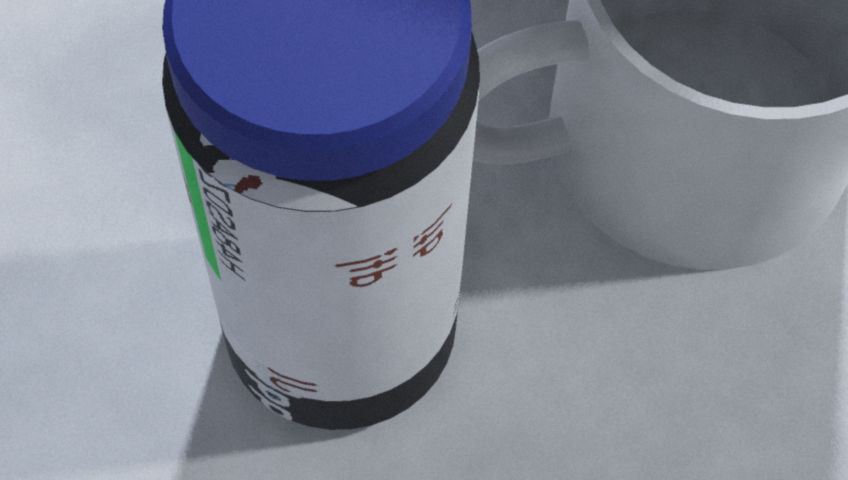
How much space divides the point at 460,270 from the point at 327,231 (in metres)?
0.07

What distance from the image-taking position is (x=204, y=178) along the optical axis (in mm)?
286

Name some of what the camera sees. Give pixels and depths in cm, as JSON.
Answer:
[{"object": "mug", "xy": [678, 139], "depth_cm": 36.1}]

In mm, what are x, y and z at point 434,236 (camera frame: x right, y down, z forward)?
(2, -1, 310)

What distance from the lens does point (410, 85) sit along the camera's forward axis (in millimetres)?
267

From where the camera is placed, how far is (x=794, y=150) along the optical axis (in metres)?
0.36

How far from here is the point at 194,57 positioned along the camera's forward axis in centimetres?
26.9

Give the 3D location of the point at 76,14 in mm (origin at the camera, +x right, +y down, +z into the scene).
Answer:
(-102, -66, 448)

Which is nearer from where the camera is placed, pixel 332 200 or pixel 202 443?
pixel 332 200

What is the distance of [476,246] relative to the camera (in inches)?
16.40

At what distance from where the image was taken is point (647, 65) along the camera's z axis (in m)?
0.35

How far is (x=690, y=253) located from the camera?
1.336 feet

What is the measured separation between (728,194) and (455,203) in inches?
3.77

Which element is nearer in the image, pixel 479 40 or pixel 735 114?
pixel 735 114

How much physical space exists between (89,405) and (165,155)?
0.08 meters

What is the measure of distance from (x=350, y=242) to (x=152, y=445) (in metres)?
0.12

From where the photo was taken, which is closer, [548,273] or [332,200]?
[332,200]

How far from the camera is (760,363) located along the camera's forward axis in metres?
0.40
